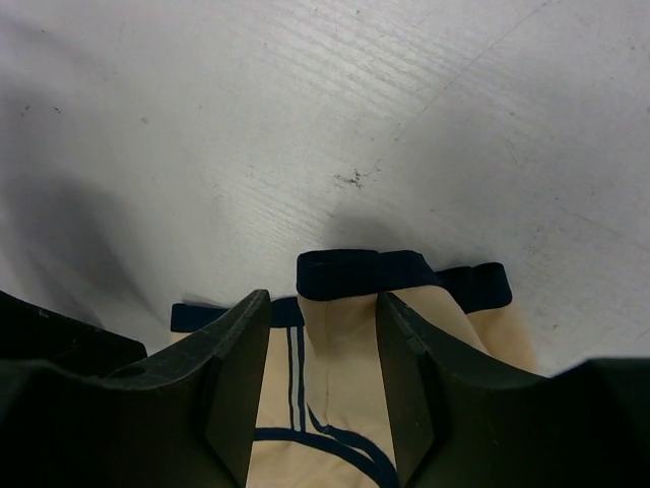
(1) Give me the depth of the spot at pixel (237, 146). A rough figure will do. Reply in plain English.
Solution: I'd say 7 in.
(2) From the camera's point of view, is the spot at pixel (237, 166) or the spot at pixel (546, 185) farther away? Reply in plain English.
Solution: That's the spot at pixel (237, 166).
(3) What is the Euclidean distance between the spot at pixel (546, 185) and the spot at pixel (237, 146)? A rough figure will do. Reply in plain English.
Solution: Close to 5 in.
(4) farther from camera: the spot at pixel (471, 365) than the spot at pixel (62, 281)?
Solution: No.
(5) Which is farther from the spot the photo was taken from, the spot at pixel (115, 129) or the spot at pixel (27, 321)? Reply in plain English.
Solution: The more distant is the spot at pixel (115, 129).
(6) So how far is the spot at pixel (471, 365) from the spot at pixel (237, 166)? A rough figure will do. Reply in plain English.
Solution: I'd say 6 in.
